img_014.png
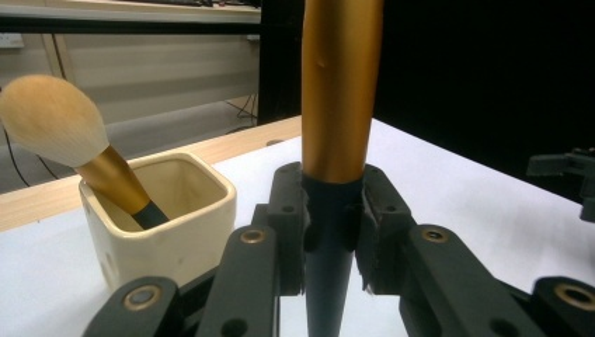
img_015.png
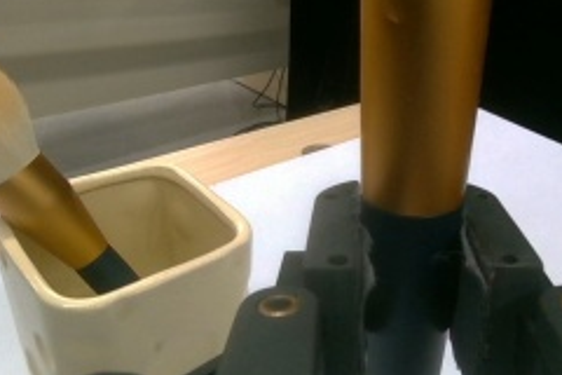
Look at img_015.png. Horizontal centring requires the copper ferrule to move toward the right.
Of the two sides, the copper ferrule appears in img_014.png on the left.
